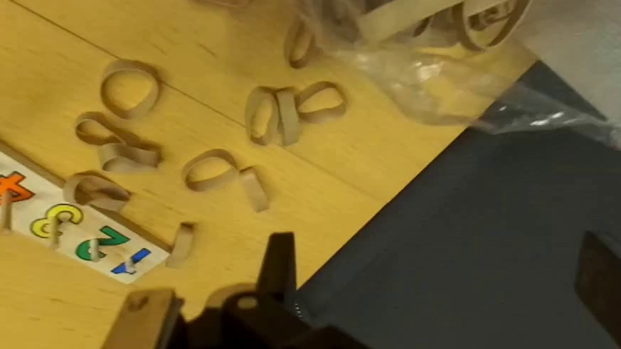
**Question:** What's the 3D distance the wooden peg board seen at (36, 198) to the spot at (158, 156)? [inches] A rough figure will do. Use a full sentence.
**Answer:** The 3D distance between the wooden peg board seen at (36, 198) and the spot at (158, 156) comes to 4 inches.

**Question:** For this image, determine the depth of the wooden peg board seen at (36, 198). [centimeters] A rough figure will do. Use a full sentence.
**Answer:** Looking through the camera, the wooden peg board seen at (36, 198) is about 41 centimeters away.

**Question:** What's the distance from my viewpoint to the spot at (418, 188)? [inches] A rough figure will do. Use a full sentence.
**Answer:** Seen from the camera, the spot at (418, 188) lies at a depth of 22 inches.

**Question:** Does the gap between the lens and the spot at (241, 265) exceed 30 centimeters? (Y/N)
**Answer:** Y

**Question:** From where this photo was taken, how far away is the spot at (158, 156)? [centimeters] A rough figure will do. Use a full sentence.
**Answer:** The distance between the lens and the spot at (158, 156) is 43 centimeters.

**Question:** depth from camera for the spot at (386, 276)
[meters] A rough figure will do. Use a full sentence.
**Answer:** The camera sees the spot at (386, 276) at a depth of 0.60 meters.

